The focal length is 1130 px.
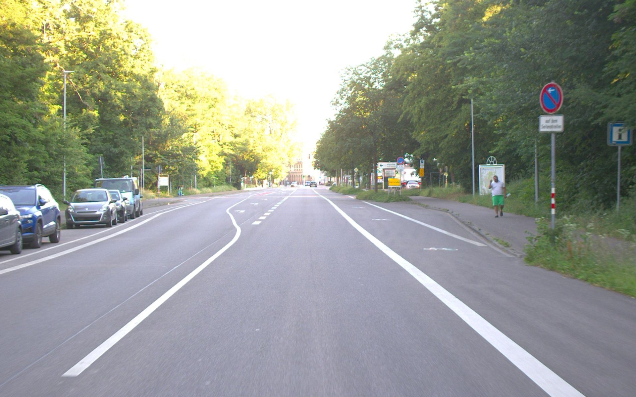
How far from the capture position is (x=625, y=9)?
3371 cm

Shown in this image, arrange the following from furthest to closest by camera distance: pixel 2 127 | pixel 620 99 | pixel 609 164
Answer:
pixel 2 127, pixel 609 164, pixel 620 99

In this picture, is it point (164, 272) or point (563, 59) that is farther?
point (563, 59)

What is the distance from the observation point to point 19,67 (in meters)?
47.7

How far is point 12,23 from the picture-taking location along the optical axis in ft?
151

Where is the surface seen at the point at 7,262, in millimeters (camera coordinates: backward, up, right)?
(-23669, -1419, -6424)

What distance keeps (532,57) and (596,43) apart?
11.0ft

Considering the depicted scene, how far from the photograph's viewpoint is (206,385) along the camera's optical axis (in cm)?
861

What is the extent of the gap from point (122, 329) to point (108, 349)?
1.46 m

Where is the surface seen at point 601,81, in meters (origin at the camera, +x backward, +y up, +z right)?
(-34.31, 3.40, 8.62)

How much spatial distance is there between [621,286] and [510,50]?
2179cm

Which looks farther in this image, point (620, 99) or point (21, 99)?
point (21, 99)

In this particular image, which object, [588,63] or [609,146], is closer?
[588,63]

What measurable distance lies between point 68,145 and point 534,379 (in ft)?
209

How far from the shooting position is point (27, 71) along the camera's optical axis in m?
47.5

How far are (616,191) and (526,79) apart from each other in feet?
15.1

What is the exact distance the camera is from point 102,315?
13268 mm

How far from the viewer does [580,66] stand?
3449cm

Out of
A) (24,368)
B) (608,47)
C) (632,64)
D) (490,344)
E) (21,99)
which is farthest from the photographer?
(21,99)

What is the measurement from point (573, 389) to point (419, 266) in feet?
40.8

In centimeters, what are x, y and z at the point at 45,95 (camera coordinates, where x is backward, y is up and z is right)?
(-5567, 482, -1328)

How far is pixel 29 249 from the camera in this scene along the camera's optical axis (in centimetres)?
2630

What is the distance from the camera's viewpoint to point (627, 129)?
32087 mm
